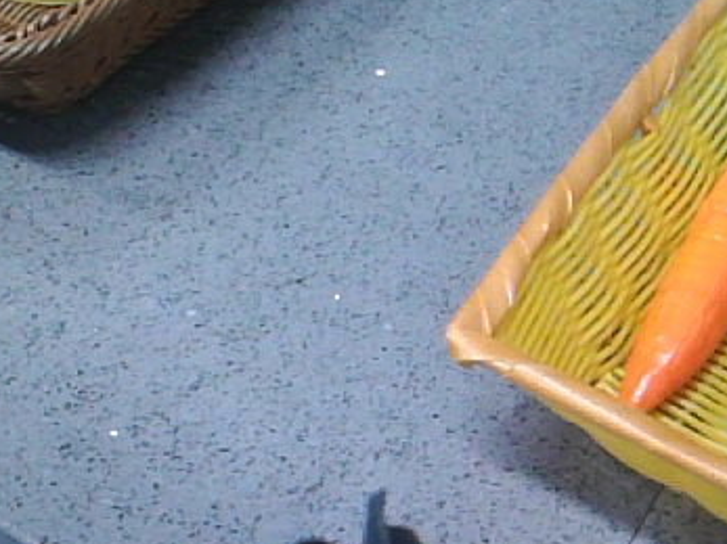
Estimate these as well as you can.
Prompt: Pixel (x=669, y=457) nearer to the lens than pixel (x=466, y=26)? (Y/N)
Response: Y

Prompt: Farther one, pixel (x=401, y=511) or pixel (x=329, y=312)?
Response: Pixel (x=329, y=312) lies farther out.

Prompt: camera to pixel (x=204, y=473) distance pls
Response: The camera is 36.3 centimetres from pixel (x=204, y=473).

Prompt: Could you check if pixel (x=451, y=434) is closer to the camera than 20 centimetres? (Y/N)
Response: N

